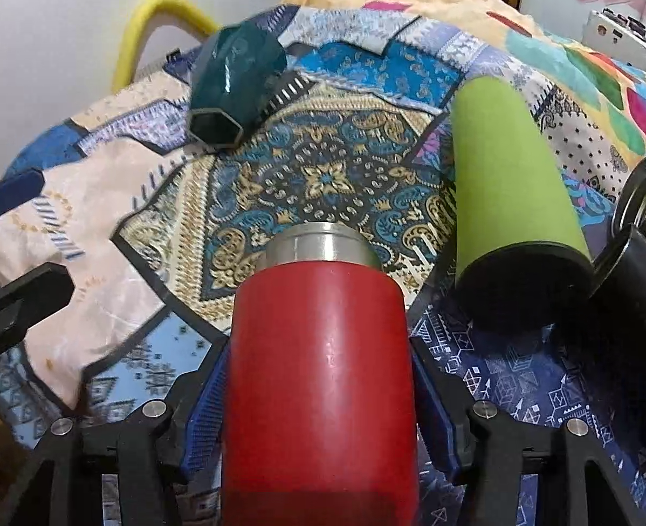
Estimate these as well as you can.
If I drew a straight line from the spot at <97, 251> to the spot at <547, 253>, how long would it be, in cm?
Approx. 23.7 cm.
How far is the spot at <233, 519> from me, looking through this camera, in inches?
Approx. 2.5 in.
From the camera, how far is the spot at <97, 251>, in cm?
Approx. 17.8 cm.
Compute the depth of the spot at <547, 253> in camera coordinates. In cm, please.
Approx. 10.1 cm.
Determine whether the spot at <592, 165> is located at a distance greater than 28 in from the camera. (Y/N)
N.
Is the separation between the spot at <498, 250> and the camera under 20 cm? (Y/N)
Y.
